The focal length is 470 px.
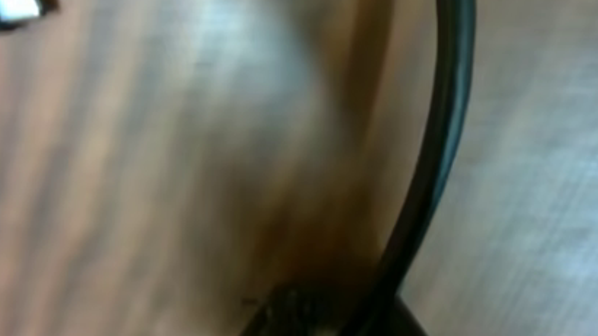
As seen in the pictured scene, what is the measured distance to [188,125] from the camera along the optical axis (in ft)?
0.289

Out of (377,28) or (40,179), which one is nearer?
(377,28)

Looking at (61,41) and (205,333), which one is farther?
(205,333)

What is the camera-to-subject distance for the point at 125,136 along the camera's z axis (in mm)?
91

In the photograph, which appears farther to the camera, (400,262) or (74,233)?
(74,233)

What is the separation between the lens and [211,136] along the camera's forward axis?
8.8cm

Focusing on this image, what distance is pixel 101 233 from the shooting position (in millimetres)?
100

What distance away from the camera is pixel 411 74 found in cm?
7.8

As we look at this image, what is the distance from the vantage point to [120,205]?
0.319 ft

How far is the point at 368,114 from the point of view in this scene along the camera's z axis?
82 mm

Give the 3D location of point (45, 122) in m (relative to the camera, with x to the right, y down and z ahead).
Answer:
(-0.047, -0.009, 0.092)

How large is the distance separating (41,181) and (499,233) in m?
0.090

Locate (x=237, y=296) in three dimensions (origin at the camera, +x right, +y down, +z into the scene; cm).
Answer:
(-1.2, 2.6, 10.2)

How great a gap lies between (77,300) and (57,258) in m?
0.011

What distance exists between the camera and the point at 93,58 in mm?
86

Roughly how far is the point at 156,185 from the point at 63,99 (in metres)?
0.023

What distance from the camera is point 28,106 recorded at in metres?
0.092

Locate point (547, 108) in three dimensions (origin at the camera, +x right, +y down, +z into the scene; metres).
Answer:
(0.043, -0.010, 0.077)

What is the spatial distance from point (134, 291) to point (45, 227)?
0.022 metres

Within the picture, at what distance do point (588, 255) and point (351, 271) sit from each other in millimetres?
46
